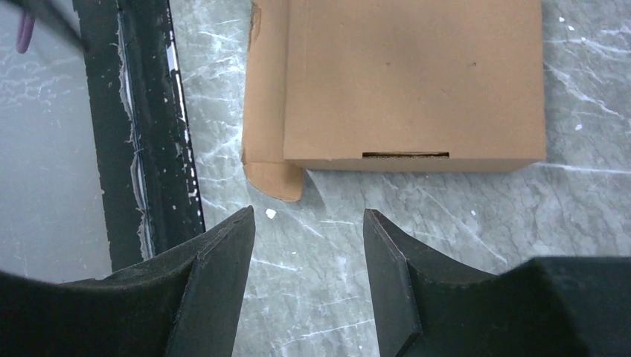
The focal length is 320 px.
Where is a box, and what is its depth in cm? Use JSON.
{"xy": [395, 83], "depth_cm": 23.3}
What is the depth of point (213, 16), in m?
0.349
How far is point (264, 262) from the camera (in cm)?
31.0
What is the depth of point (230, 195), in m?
0.325
